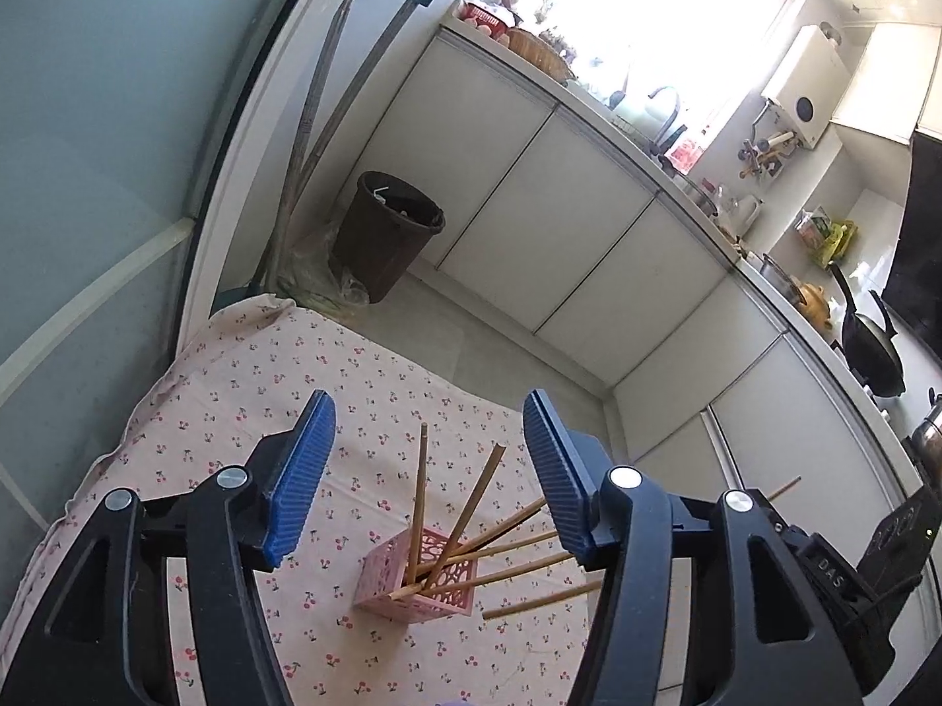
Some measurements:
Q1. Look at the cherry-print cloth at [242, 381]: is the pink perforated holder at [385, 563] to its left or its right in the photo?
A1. right

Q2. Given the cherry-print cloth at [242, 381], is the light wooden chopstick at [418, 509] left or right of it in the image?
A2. right

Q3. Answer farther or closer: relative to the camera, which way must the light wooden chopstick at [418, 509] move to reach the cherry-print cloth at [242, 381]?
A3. farther

